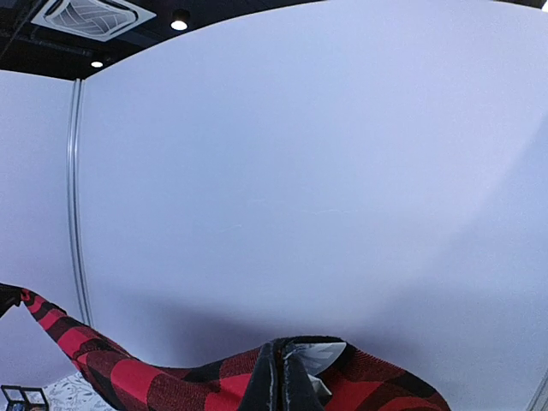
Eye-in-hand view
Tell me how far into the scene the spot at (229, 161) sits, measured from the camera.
19.8 inches
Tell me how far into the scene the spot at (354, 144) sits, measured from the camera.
16.0 inches
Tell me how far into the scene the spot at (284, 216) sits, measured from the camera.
18.2 inches
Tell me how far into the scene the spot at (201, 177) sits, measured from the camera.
20.9 inches
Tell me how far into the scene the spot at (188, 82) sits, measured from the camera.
21.1 inches
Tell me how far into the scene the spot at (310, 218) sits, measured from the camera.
17.4 inches
